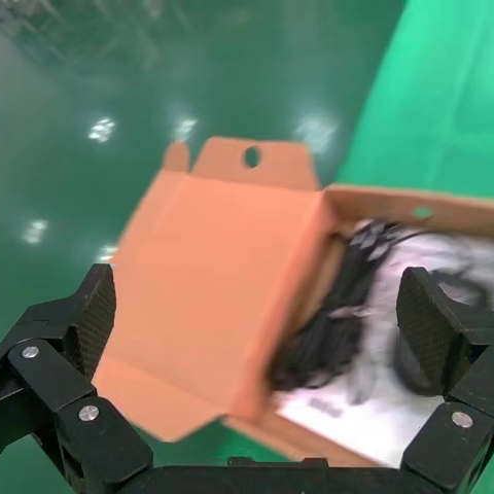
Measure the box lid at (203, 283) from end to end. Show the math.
Real span ~ 31.4 cm
Edge pixels: (145, 428), (261, 142)
Apparent span = sqrt((261 - 145)**2 + (428 - 142)**2) = 309 px
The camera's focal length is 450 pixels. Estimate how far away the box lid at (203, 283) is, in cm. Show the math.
Depth = focal length * real span / apparent span = 450 * 31.4 / 309 = 45.7 cm
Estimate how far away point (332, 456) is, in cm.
35.6
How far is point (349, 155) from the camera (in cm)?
50.3
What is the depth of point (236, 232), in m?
0.47
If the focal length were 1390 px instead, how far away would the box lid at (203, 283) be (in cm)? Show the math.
Depth = focal length * real span / apparent span = 1390 * 31.4 / 309 = 141.2 cm
